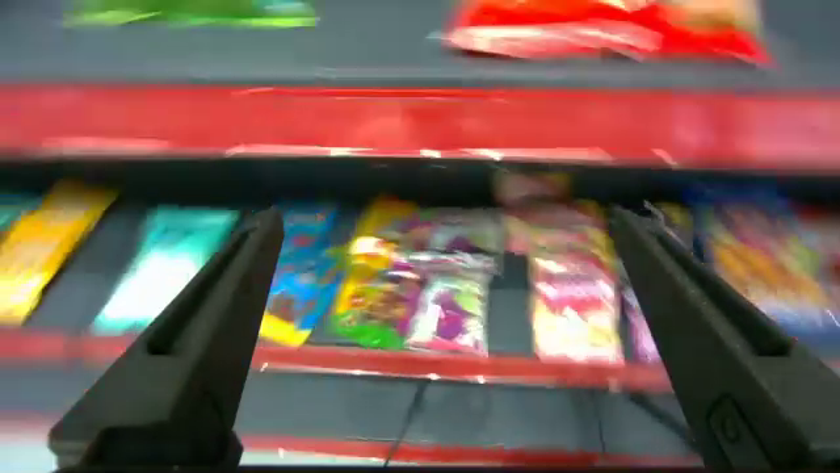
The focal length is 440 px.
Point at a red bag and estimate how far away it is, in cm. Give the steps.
Position in the image: (517, 28)
Endpoints: (449, 32), (754, 32)
Size in pixels = 754 - 449 = 305 px
True size ≈ 17.7 cm
Depth = focal length × true size / size in pixels = 440 × 17.7 / 305 = 25.5 cm
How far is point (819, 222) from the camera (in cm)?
67.9
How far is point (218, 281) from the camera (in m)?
0.094
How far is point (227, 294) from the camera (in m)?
0.090
